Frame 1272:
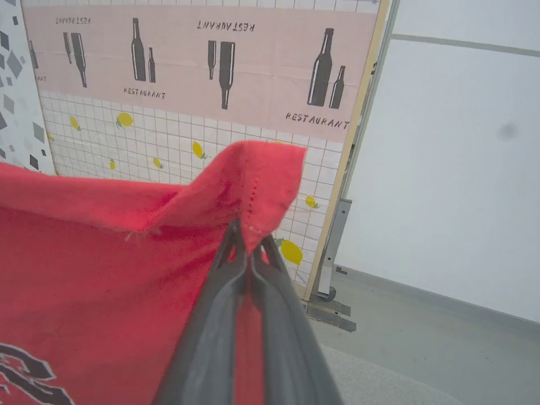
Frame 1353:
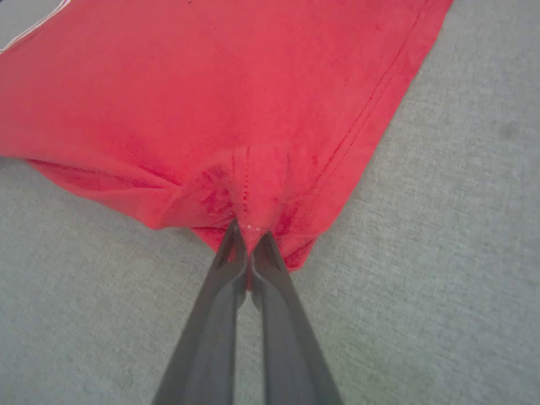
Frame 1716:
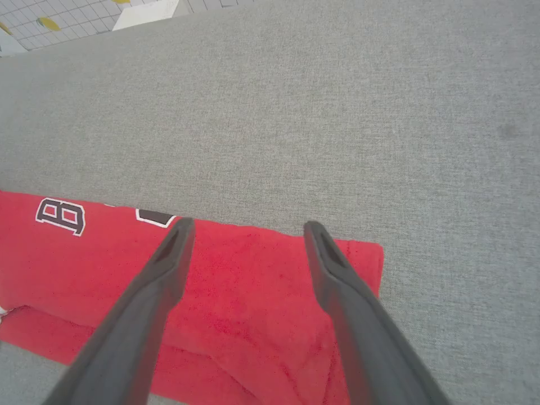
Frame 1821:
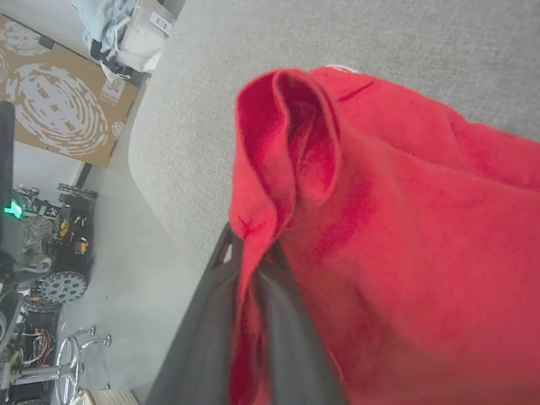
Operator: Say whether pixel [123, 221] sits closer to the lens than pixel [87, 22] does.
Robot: No
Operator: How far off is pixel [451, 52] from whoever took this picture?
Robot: Its depth is about 15.2 cm.
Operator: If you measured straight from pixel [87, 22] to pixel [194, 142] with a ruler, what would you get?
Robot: About 136.6 cm apart.
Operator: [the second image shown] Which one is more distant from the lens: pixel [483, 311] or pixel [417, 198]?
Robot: Pixel [417, 198].
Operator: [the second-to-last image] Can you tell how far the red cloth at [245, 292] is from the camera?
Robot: Estimated at 18.1 cm.
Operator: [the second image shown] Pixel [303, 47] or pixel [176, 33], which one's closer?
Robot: Pixel [303, 47] is closest.
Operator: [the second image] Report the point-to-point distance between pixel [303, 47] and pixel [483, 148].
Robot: Roughly 12.8 cm in a straight line.
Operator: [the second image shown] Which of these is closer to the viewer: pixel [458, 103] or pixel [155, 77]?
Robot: The closer one is pixel [458, 103].
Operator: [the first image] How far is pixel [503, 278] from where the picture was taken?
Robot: Around 98.9 cm.
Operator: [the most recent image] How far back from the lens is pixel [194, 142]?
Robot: Maybe 30.6 cm.
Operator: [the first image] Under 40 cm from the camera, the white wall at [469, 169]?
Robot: No
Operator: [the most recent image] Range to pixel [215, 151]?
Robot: Close to 27.4 cm.
